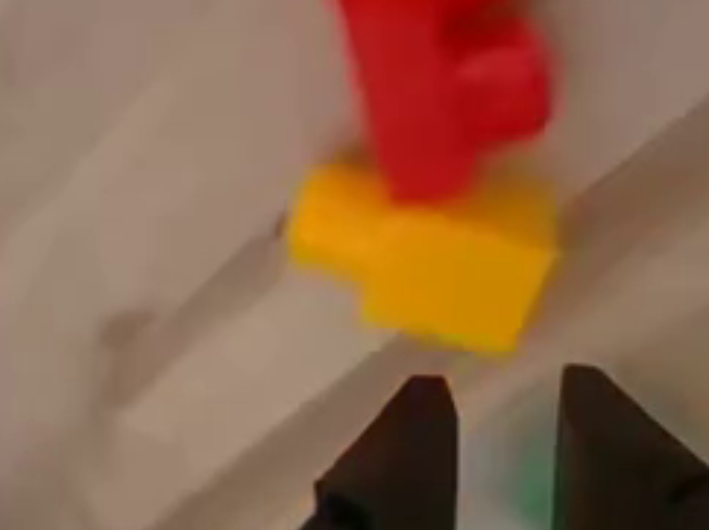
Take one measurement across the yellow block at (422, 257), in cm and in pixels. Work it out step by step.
Actual size ≈ 6.2 cm
Edges: (290, 248), (550, 267)
Apparent size = √((550 − 290)² + (267 − 248)²) = 261 px
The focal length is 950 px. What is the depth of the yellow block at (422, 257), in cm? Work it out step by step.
Distance = focal length × actual size ÷ apparent size = 950 × 6.2 ÷ 261 = 22.6 cm
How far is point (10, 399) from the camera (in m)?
0.291
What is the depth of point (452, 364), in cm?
27.0
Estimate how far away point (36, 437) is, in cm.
29.9
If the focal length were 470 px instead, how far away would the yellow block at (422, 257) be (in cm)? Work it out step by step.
Distance = focal length × actual size ÷ apparent size = 470 × 6.2 ÷ 261 = 11.2 cm
